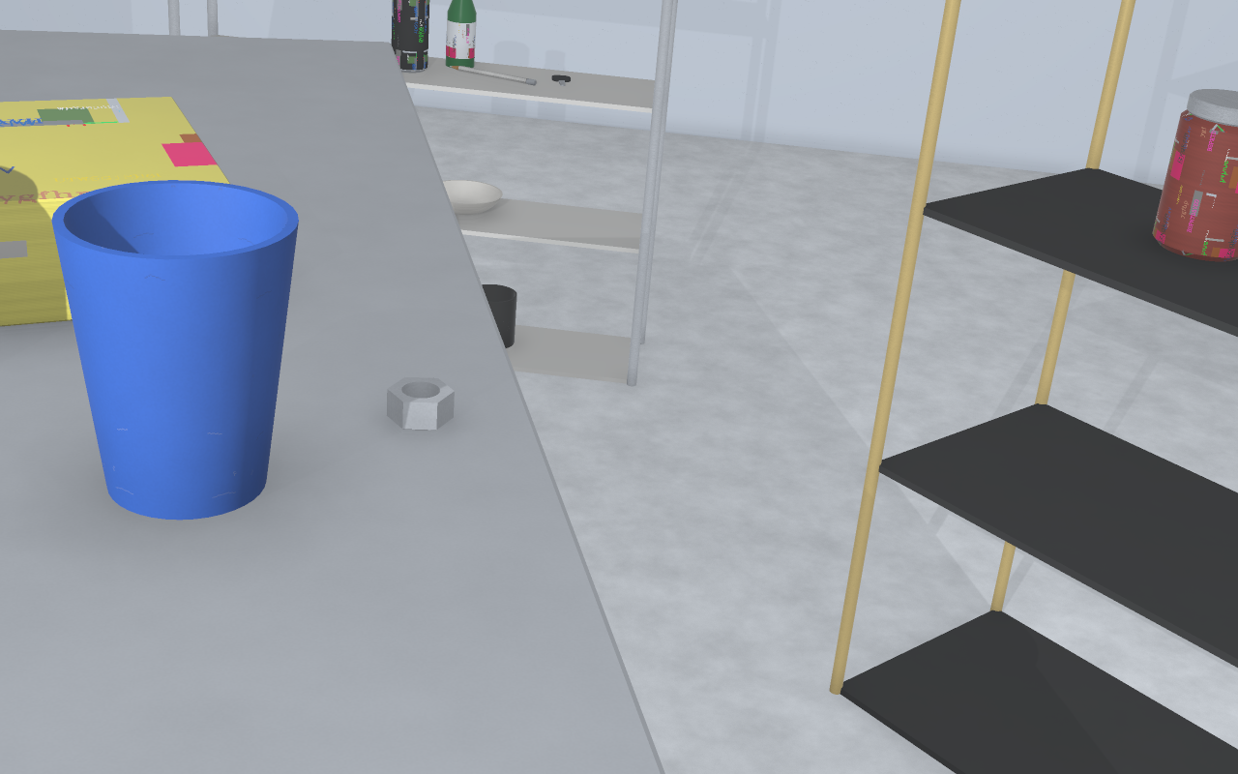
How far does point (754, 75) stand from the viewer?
3.593 m

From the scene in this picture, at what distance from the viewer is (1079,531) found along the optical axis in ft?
4.886

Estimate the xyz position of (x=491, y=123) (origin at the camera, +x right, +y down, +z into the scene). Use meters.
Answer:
(-0.293, -0.608, 3.614)

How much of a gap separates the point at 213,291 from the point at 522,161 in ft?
9.803

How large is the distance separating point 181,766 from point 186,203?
0.182 m

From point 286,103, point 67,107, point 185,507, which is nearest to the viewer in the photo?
point 185,507

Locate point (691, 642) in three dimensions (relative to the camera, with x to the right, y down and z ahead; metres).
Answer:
(0.081, 0.288, 1.764)

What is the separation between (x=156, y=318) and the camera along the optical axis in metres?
0.417

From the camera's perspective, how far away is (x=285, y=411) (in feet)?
1.706

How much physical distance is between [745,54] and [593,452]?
1676 millimetres

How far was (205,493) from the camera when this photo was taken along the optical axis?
45.0cm

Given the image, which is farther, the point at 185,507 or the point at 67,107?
the point at 67,107

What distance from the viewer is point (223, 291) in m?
0.419

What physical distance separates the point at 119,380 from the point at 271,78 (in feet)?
1.661

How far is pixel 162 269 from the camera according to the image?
1.343 ft

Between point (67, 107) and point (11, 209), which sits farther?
point (67, 107)

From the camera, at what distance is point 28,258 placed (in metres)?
0.552
